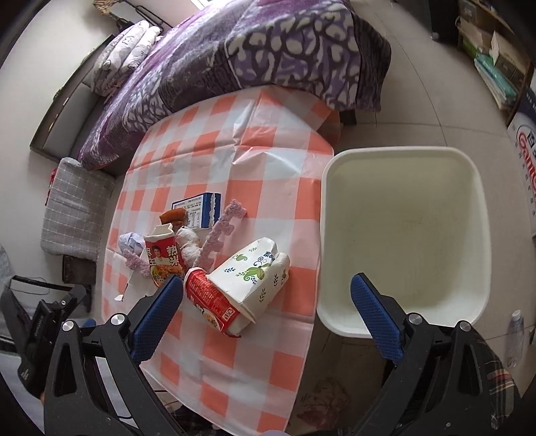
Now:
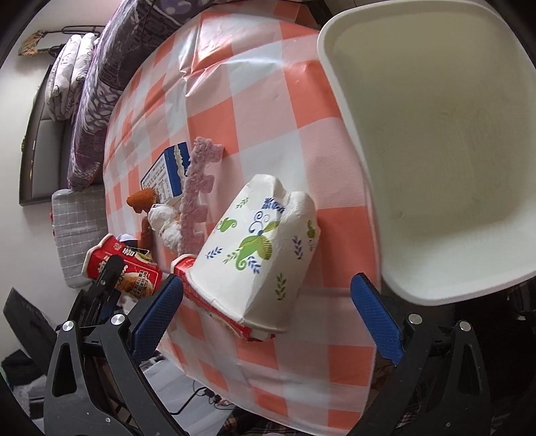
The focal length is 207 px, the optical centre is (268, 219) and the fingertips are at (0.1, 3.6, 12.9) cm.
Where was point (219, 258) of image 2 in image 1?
[233, 273]
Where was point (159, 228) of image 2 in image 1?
[182, 244]
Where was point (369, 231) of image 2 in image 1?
[314, 285]
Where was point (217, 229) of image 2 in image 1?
[234, 258]
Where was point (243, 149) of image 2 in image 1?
[259, 217]
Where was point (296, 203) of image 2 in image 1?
[281, 258]
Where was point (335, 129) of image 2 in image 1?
[313, 226]
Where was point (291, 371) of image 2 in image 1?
[242, 370]
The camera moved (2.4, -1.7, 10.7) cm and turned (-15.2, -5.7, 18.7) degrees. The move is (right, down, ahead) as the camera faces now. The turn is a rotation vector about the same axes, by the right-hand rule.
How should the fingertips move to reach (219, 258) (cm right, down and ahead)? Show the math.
In image 1: (233, 273)
Lens distortion: small
Corrected for the turn = (233, 273) rotated by (15.2, 5.7, -18.7) degrees = (264, 222)
Parallax in x = 264 - 219 = 45 px
Pixels from centre = 264 - 268 = -4 px
Depth = (focal length * move right - pixels from centre * move ahead) / parallax = (207 * 2.4 - (-4) * 10.7) / 45 = (496.8 - (-42.8)) / 45 = 539.6 / 45 = 12.0 cm
Right of the camera: about -2.9 cm
Down from the camera: about 2.4 cm
From the fingertips = (right, down, depth) - fingertips = (-2.9, 2.4, 12.0) - (0.1, 3.6, 12.9) = (-3.0, -1.2, -0.9) cm
Between the fingers? maybe
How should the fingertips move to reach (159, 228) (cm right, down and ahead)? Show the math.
In image 1: (182, 244)
Lens distortion: too large to triangulate
Depth: about 20.0 cm
Right of the camera: about -11.6 cm
Down from the camera: about 1.0 cm
From the fingertips = (right, down, depth) - fingertips = (-11.6, 1.0, 20.0) - (0.1, 3.6, 12.9) = (-11.7, -2.6, 7.1) cm
Between the fingers? no
